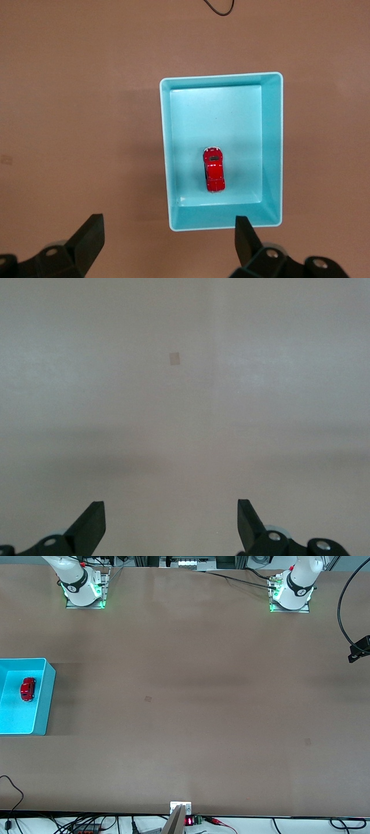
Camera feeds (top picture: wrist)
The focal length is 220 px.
the toy @ (214,169) width estimate ... 43 millimetres
the toy @ (214,169) distance to camera ... 517 millimetres
max dimension of the toy @ (214,169) ... 107 millimetres
